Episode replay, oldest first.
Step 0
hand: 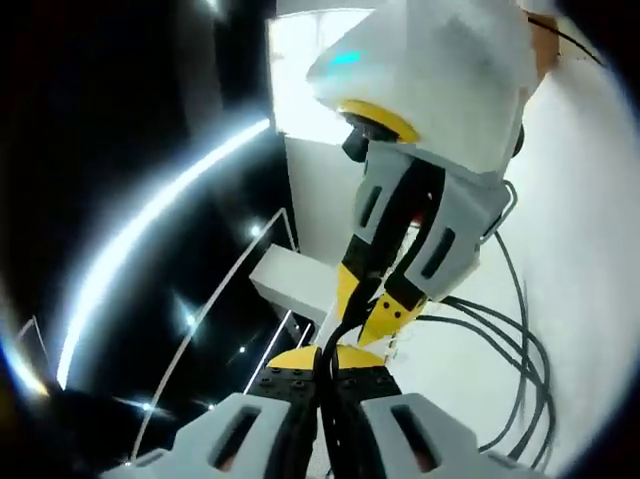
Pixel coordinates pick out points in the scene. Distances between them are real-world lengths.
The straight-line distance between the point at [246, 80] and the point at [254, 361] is 5.5 m.
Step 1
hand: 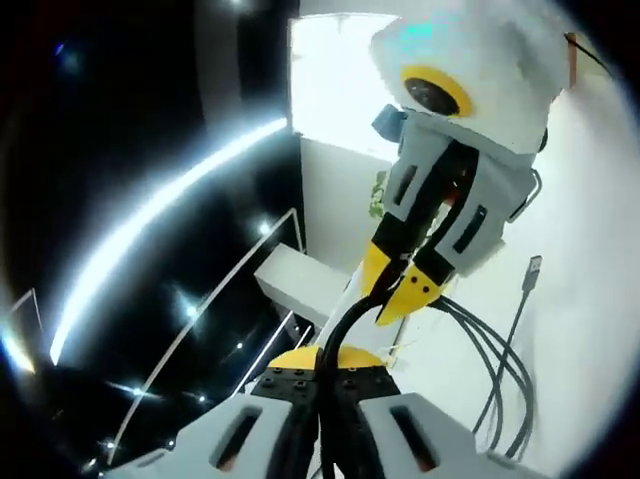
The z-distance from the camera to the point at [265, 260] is 3.4 m.
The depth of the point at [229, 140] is 2.1 m.
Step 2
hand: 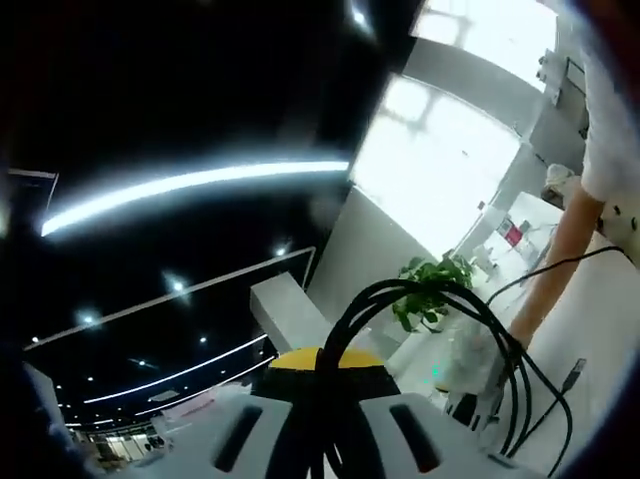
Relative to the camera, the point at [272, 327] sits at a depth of 3.0 m.
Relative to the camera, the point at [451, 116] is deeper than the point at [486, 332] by 1.6 m.
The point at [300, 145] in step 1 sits 3.1 m from the camera.
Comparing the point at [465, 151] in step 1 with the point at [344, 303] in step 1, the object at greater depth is the point at [344, 303] in step 1.
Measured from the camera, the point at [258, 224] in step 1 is 3.2 m away.
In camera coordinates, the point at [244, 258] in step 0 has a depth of 3.0 m.
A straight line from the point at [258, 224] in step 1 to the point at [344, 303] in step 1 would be 2.8 m long.
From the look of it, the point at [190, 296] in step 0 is 2.4 m from the camera.
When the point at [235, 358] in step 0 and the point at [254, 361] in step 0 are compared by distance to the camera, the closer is the point at [235, 358] in step 0.
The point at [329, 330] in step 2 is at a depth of 3.0 m.
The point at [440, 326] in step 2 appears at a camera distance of 0.8 m.
